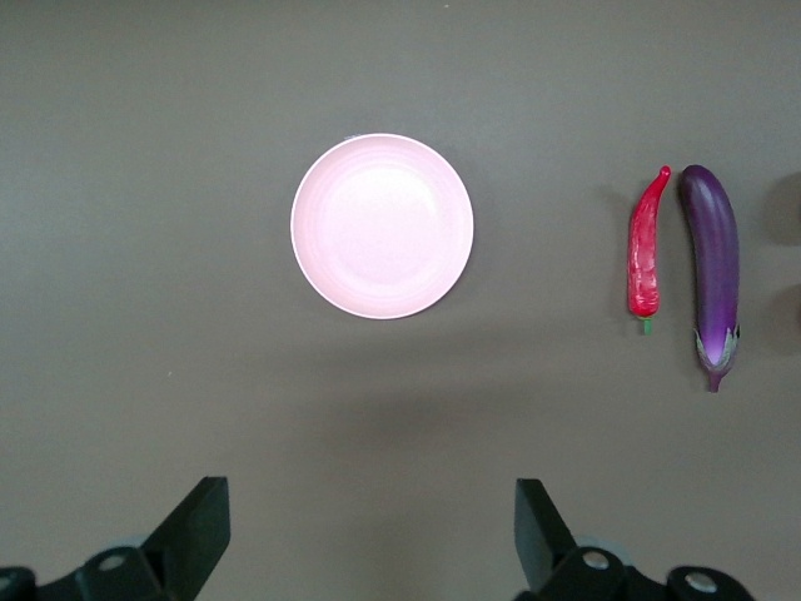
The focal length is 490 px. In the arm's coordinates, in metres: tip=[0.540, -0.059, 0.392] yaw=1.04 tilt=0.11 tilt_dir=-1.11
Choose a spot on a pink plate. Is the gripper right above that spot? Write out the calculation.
Pink plate: at (382, 213)
Where the gripper would land: (415, 301)
Offset right in the image: about -0.035 m
Offset up in the image: about 0.097 m
Image right, in the arm's axes = (cos(yaw), sin(yaw)) = (cos(1.04), sin(1.04)) = (0.506, 0.862)
Image up, in the arm's axes = (-sin(yaw), cos(yaw)) = (-0.862, 0.506)
Move = offset right * image right + offset up * image up = -0.035 * (0.506, 0.862) + 0.097 * (-0.862, 0.506) = (-0.101, 0.019) m
New position = tip + move = (0.540, -0.059) + (-0.101, 0.019) = (0.439, -0.040) m
Length of the move = sqrt((-0.101)^2 + 0.019^2) = 0.103 m
Lined up (within 0.02 m)? 0.103 >= 0.02, so no
